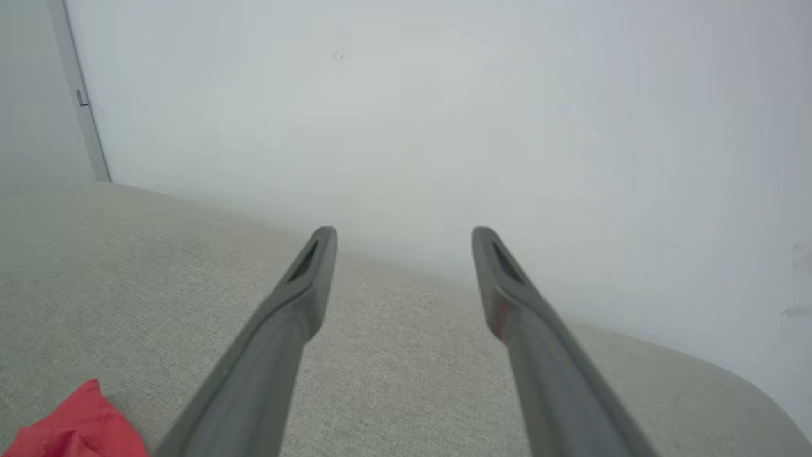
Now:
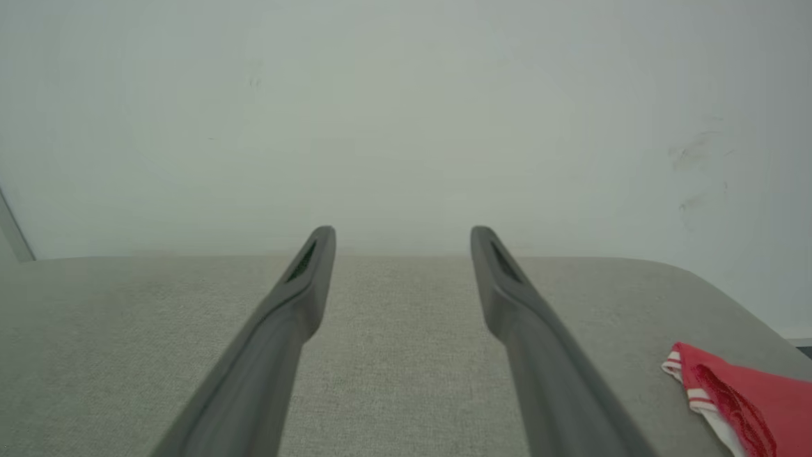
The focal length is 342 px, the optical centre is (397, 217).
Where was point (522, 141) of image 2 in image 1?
[616, 189]
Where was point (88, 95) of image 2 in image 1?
[181, 34]
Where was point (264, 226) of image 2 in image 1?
[316, 203]
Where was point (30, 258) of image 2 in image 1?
[107, 172]
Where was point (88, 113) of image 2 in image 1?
[178, 52]
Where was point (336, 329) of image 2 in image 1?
[352, 360]
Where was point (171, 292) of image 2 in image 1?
[208, 261]
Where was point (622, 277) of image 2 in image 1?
[691, 391]
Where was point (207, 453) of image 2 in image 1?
on the gripper
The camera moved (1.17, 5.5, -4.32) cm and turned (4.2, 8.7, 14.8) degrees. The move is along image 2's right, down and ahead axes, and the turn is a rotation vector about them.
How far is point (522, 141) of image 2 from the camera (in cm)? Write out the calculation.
Match in image 1: (616, 189)
Lens distortion: small
Corrected for the turn = (616, 189) rotated by (-4.2, -8.7, -14.8) degrees = (538, 171)
Shift in y = 171 - 141 = 30 px
Pixels from centre = 171 - 217 = -46 px
Depth = (focal length * move down - pixels from centre * move ahead) / shift = (342 * 5.5 - (-46) * (-4.32)) / 30 = (1881 - 198.72) / 30 = 1682.28 / 30 = 56.1 cm
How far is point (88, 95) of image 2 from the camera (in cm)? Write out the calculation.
Match in image 1: (181, 34)
Lens distortion: too large to triangulate
Depth ~ 62.6 cm
